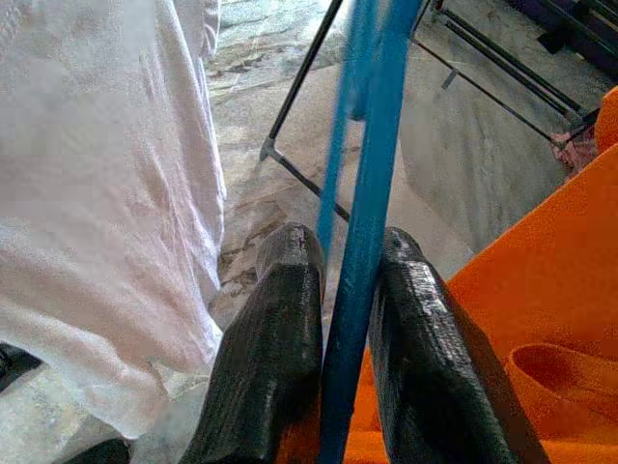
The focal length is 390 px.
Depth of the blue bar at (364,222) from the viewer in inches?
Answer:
3.2
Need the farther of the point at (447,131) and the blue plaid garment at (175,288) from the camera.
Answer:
not in view
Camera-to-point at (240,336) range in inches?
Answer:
2.5
